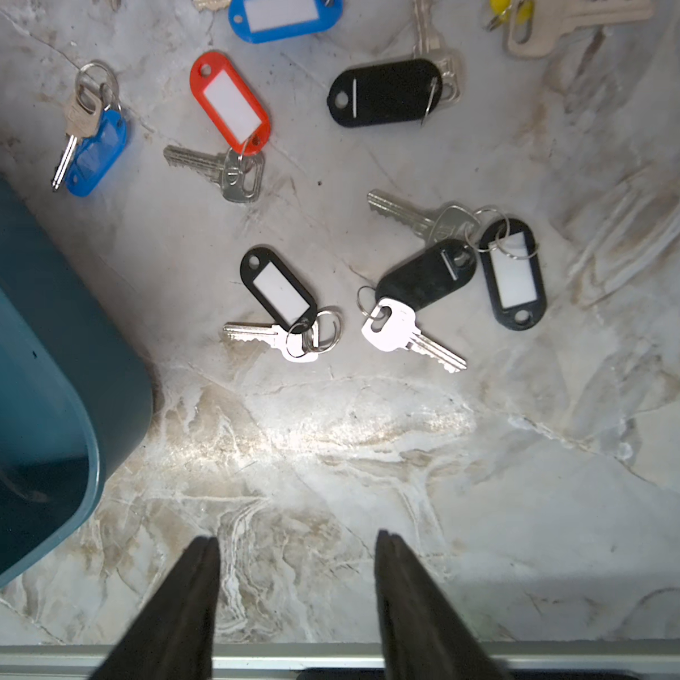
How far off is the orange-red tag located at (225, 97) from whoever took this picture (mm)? about 179 mm
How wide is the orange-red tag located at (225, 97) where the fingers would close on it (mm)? about 22 mm
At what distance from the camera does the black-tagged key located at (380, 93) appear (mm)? about 165 mm
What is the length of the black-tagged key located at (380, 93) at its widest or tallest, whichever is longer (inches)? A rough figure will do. about 2 in
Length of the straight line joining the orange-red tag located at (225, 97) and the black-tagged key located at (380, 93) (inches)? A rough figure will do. about 3 in
